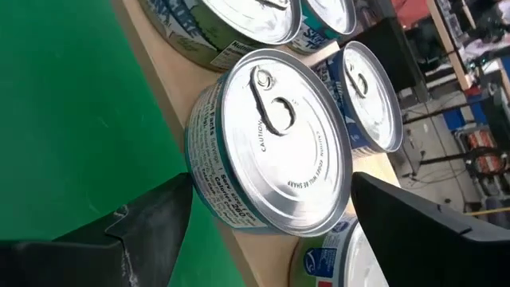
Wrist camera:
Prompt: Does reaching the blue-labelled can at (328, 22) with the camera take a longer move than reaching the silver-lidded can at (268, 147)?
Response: yes

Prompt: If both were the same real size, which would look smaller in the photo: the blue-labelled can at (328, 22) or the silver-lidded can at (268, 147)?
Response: the blue-labelled can

